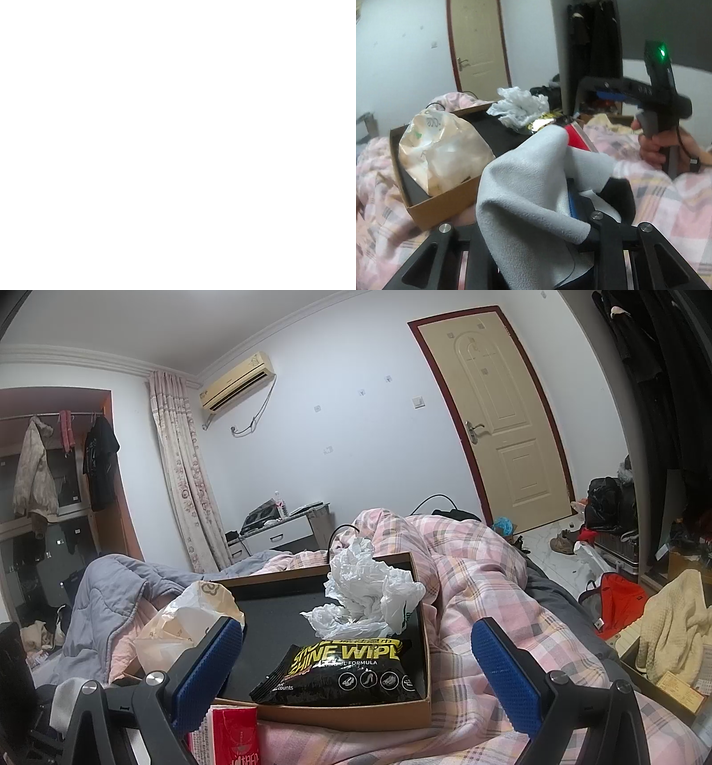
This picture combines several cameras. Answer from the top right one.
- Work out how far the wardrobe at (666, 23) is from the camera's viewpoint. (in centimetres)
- approximately 52.4 cm
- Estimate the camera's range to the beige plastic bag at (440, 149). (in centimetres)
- approximately 13.9 cm
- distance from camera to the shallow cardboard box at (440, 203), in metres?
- approximately 0.132 m
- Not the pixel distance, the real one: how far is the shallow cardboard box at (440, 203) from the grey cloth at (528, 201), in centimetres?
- approximately 10.8 cm
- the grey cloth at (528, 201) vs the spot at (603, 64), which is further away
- the spot at (603, 64)
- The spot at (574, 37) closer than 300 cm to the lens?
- yes
